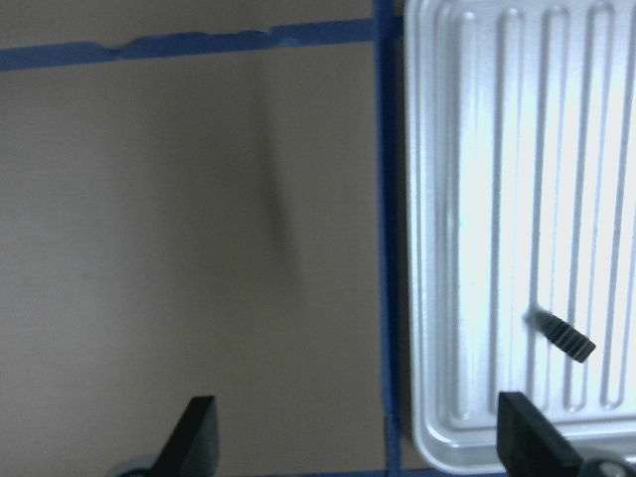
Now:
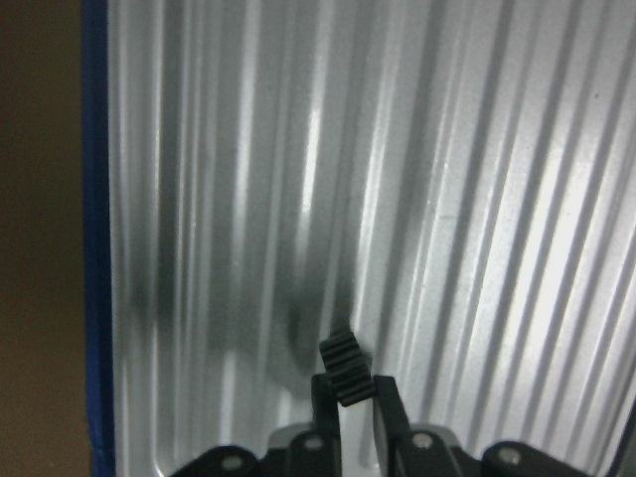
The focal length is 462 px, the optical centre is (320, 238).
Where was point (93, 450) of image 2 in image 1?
[388, 416]
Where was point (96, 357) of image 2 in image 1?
[392, 353]
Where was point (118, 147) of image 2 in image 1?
[410, 225]
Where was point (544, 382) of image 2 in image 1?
out of view
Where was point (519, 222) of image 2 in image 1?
out of view
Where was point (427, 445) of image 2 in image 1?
on the gripper
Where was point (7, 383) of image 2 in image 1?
[336, 374]
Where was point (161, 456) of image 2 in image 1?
[432, 417]
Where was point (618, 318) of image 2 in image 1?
out of view
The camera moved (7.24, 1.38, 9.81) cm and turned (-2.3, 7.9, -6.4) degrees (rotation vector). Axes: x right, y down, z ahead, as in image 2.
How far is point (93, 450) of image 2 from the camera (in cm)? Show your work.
Same point in image 1: (388, 416)
Lens distortion: small
Corrected for the turn = (388, 416) rotated by (2.3, -7.9, 6.4) degrees = (305, 397)
Parallax in x = 305 - 93 = 212 px
Pixels from centre = 305 - 320 = -15 px
Depth = (focal length * move right - pixels from centre * move ahead) / parallax = (462 * 7.24 - (-15) * 9.81) / 212 = (3344.88 - (-147.15)) / 212 = 3492.03 / 212 = 16.5 cm
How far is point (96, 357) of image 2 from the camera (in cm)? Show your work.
Same point in image 1: (392, 353)
Lens distortion: small
Corrected for the turn = (392, 353) rotated by (2.3, -7.9, 6.4) degrees = (316, 336)
Parallax in x = 316 - 96 = 220 px
Pixels from centre = 316 - 320 = -4 px
Depth = (focal length * move right - pixels from centre * move ahead) / parallax = (462 * 7.24 - (-4) * 9.81) / 220 = (3344.88 - (-39.24)) / 220 = 3384.12 / 220 = 15.4 cm
